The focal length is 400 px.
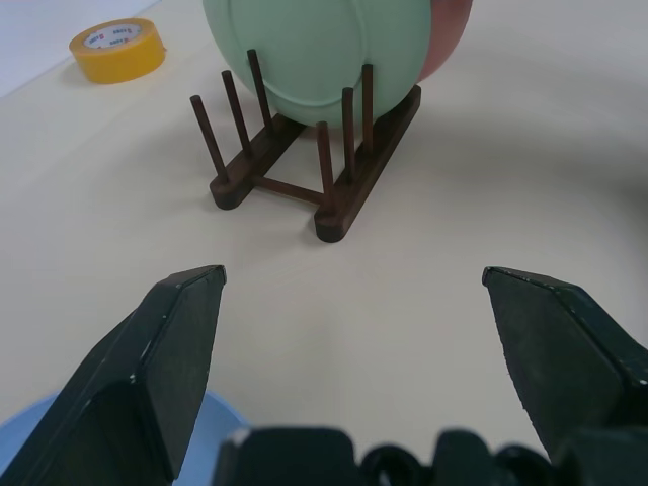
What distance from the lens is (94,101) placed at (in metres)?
0.439

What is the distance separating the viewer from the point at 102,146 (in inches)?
14.88

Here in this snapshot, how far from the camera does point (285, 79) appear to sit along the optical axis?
30.0cm

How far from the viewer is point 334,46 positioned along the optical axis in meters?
0.269

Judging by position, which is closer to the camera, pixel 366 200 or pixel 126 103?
pixel 366 200

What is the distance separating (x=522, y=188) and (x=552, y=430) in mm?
255

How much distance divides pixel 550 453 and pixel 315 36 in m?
0.270

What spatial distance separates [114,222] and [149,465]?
28.1cm

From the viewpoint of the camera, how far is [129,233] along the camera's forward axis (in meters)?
0.299

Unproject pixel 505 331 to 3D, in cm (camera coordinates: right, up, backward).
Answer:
(4.3, -2.1, -9.4)

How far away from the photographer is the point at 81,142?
386mm

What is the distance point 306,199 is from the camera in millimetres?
301

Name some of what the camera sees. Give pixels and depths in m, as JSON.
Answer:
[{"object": "rack", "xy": [334, 203], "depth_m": 0.267}]

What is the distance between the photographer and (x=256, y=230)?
28.9 cm

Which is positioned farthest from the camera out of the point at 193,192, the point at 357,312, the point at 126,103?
the point at 126,103

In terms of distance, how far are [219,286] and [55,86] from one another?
514 millimetres

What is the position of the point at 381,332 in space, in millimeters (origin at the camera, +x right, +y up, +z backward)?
(32, -50, -228)

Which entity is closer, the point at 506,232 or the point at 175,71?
the point at 506,232
